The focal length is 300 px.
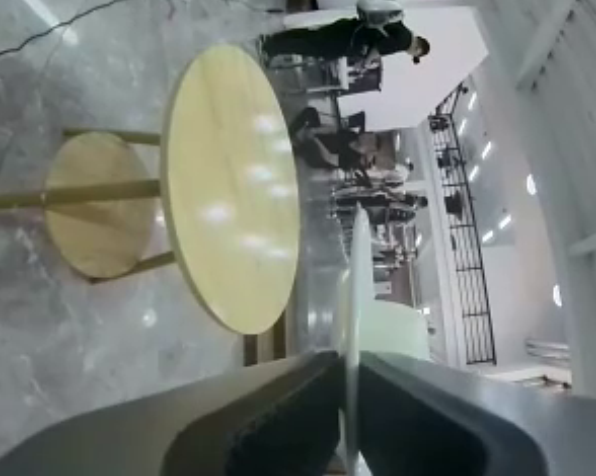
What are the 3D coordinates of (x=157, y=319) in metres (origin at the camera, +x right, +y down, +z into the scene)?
(-0.598, 0.347, 1.263)

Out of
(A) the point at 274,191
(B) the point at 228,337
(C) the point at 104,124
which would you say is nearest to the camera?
(A) the point at 274,191

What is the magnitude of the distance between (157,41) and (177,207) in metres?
1.34

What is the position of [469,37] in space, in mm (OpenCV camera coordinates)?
(2420, -2903, 3419)

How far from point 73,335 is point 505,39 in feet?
14.27

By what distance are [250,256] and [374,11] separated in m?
2.56

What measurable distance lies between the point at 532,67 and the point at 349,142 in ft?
6.53

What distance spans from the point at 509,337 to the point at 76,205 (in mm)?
7887

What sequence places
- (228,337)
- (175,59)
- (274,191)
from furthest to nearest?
1. (228,337)
2. (175,59)
3. (274,191)

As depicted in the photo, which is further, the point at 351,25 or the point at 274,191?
the point at 351,25

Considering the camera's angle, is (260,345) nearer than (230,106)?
No

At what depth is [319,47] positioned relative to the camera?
240.2 centimetres

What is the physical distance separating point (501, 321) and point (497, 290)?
2.365 feet

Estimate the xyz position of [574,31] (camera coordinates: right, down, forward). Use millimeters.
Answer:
(2193, -1649, 1522)

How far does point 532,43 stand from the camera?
1.94 m

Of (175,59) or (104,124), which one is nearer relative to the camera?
(104,124)

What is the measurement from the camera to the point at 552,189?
7.011 ft

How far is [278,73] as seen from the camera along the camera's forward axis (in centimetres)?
297.8

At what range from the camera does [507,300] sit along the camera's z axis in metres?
6.07

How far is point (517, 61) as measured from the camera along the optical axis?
244.6cm

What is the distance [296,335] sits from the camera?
2.49 m

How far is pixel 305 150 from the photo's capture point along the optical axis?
9.131 ft

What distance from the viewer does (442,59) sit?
3.94m
